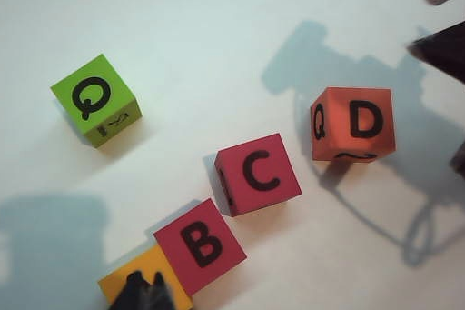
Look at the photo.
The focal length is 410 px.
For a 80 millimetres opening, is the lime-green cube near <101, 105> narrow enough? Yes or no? Yes
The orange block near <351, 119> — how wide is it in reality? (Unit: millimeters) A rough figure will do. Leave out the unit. 65
